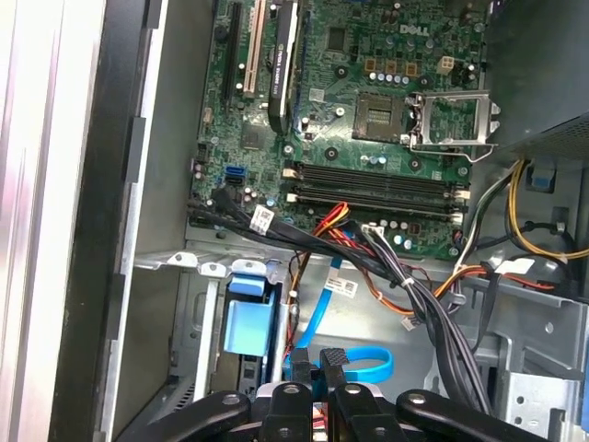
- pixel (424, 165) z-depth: 326 mm
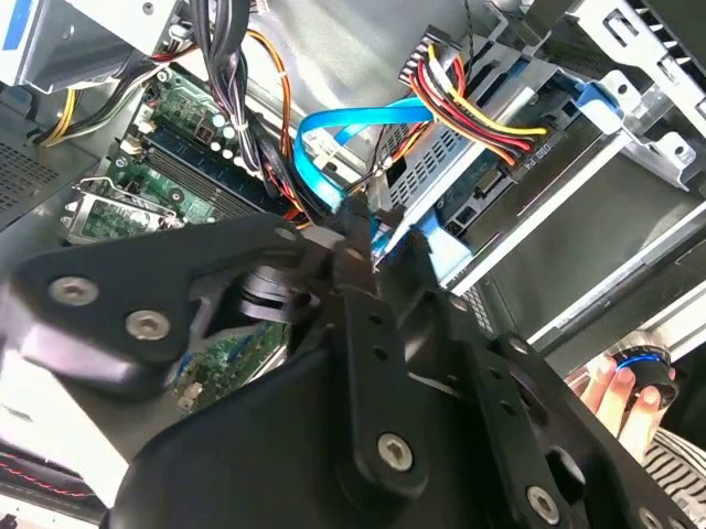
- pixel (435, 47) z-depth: 166 mm
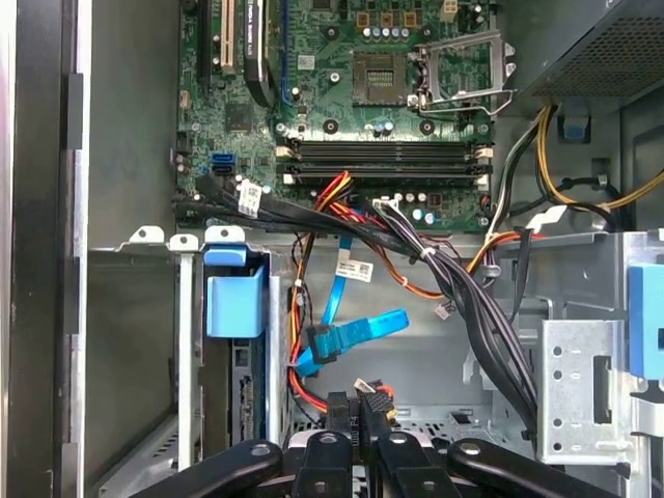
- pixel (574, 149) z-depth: 328 mm
